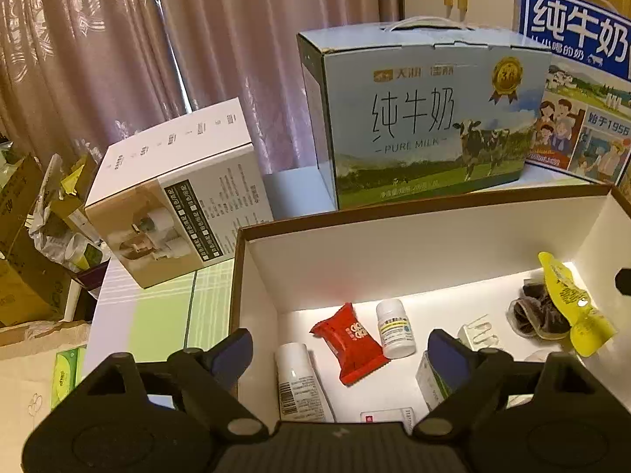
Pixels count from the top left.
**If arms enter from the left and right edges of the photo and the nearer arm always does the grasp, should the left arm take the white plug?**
No

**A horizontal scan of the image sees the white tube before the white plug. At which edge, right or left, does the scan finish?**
Right

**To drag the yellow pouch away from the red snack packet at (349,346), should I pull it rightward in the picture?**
Yes

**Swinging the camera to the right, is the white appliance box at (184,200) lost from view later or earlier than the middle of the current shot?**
Earlier

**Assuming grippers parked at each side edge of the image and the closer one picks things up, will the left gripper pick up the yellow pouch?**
No

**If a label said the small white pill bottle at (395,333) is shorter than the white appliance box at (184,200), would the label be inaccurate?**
No

